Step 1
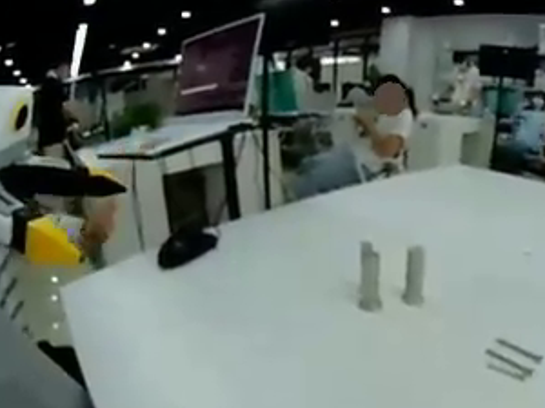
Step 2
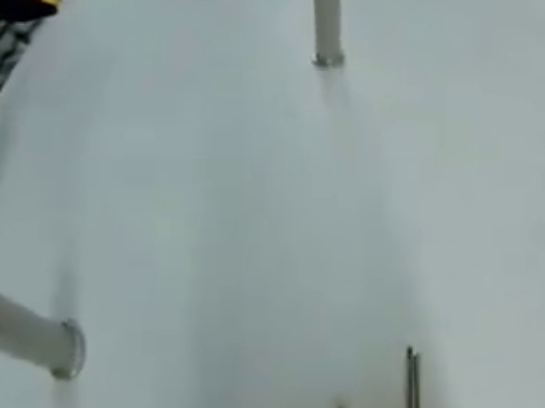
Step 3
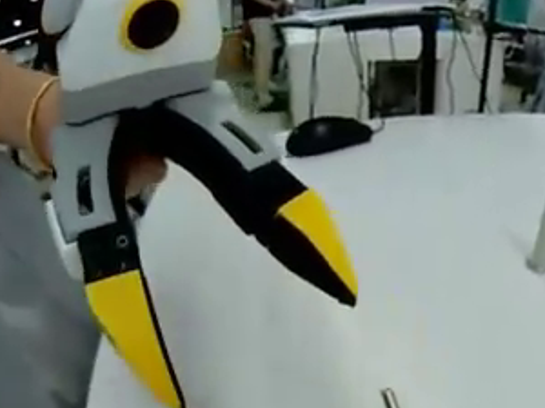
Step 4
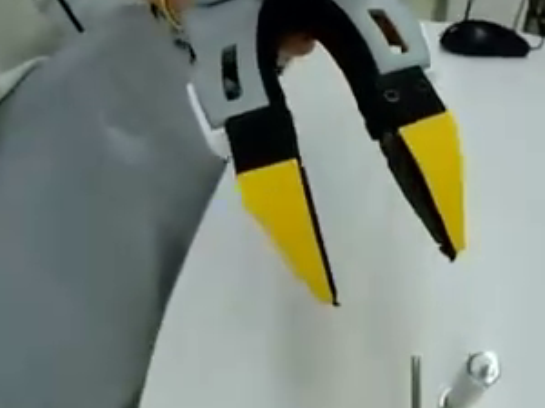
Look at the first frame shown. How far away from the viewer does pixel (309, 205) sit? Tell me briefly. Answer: 0.80 m.
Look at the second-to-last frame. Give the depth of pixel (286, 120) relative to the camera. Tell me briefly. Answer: Around 3.21 m.
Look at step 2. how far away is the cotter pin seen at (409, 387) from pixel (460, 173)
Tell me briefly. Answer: About 0.10 m, straight-line.
